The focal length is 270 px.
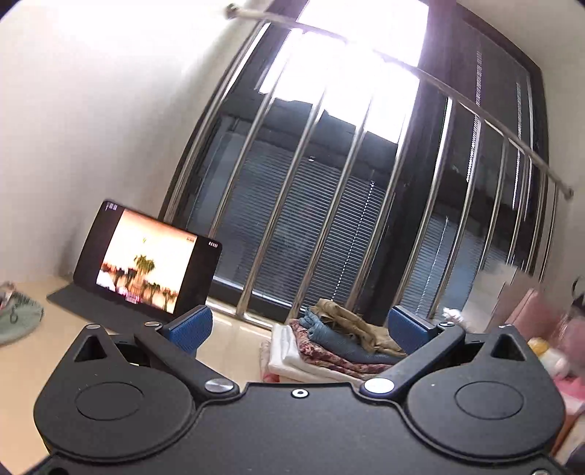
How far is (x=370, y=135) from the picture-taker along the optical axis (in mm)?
764

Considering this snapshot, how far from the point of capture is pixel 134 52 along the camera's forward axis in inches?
15.03

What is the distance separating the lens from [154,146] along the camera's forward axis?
651 millimetres

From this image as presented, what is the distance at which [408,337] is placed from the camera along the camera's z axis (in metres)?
0.11

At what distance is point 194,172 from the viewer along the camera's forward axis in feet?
2.42

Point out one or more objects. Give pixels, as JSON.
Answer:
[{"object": "grey-green garment", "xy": [18, 321]}]

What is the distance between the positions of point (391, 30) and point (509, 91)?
0.68 metres

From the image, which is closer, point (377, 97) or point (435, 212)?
point (377, 97)

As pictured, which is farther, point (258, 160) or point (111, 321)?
point (258, 160)

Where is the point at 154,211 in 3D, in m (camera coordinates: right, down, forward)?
(-0.435, -0.084, 0.723)

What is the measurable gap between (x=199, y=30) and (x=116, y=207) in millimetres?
535

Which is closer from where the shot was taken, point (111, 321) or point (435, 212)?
point (111, 321)

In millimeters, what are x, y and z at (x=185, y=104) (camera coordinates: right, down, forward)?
(-354, -414, 707)

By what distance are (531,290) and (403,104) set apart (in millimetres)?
656

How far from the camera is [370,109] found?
0.69 meters

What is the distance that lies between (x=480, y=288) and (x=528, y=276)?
0.15 m

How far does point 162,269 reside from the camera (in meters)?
0.50

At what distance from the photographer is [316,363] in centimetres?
38.8
